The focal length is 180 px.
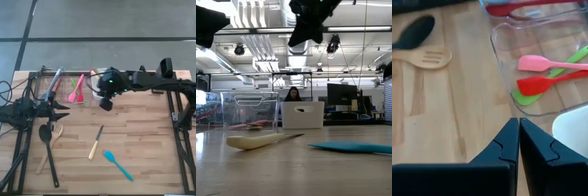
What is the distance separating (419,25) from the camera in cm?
41.3

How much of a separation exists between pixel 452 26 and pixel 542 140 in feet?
1.414

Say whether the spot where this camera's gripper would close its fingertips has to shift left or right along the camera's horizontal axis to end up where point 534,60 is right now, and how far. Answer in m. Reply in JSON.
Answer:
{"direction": "right", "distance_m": 0.076}

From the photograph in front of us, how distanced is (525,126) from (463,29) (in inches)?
15.63

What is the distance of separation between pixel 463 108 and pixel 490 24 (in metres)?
0.219

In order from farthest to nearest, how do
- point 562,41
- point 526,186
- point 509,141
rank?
1. point 562,41
2. point 526,186
3. point 509,141

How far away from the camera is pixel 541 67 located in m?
0.362

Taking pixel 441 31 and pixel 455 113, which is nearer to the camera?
pixel 455 113

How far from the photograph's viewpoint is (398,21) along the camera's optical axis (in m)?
0.463

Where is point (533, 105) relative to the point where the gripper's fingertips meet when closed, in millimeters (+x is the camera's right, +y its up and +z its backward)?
(66, 3, -238)

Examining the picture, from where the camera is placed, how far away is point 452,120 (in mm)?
352

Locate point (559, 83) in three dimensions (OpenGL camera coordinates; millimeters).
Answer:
(144, 31, -357)

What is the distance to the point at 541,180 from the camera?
0.067 meters

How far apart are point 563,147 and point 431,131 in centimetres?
31.6

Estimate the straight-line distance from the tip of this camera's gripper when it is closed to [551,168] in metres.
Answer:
0.052

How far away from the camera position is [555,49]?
0.389m

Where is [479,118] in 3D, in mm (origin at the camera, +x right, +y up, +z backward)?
(-19, -39, -348)

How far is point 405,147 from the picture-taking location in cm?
34.1

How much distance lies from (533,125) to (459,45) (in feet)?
1.199

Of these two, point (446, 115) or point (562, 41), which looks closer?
point (446, 115)

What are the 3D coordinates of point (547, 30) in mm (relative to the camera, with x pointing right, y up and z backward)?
(137, 160, -410)

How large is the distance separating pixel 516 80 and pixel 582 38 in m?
0.197

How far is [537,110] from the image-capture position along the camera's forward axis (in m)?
0.340

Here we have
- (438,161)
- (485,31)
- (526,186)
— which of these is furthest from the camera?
(485,31)

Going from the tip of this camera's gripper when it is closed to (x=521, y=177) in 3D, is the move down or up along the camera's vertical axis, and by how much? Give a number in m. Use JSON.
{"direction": "down", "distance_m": 0.118}

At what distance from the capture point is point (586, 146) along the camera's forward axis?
30.2 centimetres

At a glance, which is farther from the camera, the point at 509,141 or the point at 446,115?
the point at 446,115
